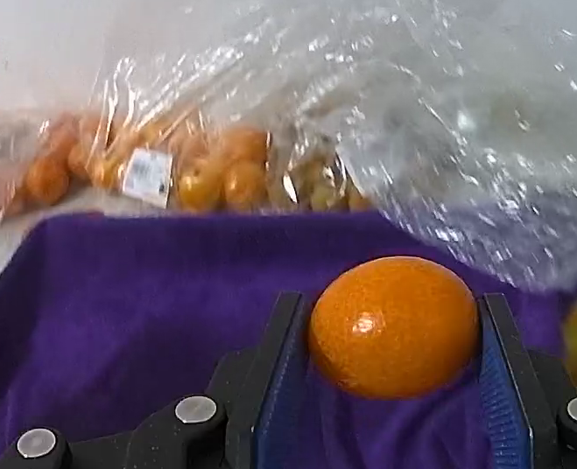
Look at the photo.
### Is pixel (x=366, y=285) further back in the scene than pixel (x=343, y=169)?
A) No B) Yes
A

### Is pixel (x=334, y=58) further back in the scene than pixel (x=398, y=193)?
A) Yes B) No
A

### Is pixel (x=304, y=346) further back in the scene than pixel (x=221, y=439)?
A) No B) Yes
B

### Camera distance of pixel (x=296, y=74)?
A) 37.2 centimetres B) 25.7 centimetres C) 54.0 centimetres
A

